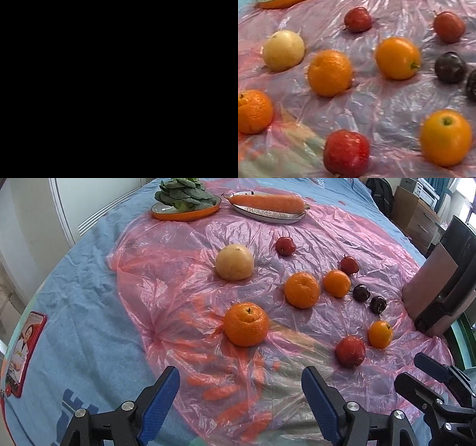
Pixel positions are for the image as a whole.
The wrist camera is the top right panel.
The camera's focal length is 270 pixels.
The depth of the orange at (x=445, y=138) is 166 mm.
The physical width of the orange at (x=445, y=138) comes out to 36 mm.
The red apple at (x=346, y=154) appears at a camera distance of 177 mm.
